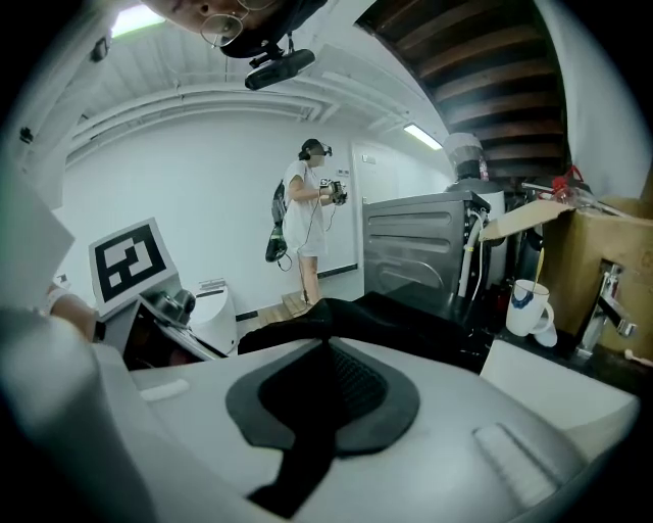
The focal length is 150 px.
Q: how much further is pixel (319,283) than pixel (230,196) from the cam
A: About 65 centimetres
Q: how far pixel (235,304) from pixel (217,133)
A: About 210 centimetres
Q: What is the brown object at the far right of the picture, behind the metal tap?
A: A cardboard box
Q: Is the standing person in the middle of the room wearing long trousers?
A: No, their lower legs are bare.
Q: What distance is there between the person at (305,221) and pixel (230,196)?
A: About 104 centimetres
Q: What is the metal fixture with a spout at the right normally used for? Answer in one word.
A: Dispensing water
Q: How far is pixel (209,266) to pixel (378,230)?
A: About 177 centimetres
